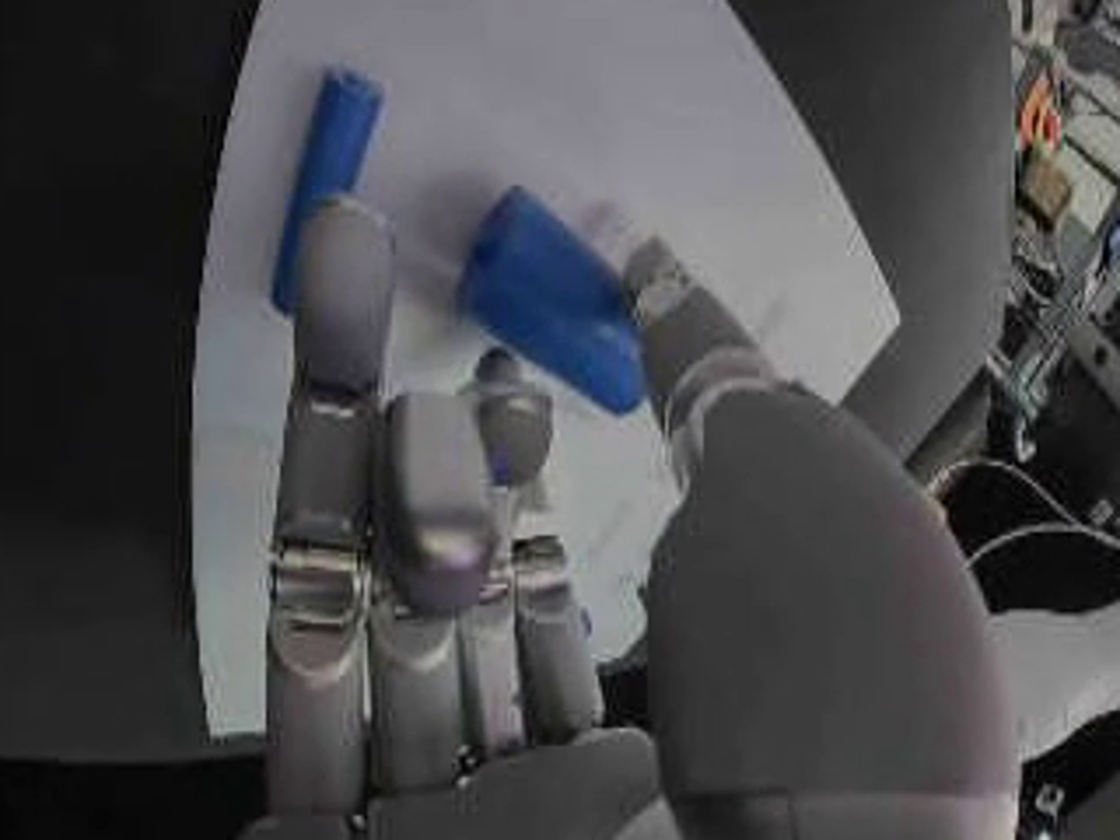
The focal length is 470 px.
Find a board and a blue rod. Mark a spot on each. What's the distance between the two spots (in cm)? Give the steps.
Board: pixel (481, 15), depth ≈ 9.3 cm
Blue rod: pixel (323, 176), depth ≈ 8.7 cm
Gap across the image ≈ 4.9 cm
Depth gap = 9.3 - 8.7 = 0.6 cm
Straight-line distance = √(gap across the image² + depth gap²) = √(4.9² + 0.6²) = 4.9 cm
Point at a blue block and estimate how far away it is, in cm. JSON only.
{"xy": [558, 299], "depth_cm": 11.6}
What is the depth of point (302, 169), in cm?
8.6
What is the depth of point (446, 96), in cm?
10.2
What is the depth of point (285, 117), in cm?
8.5
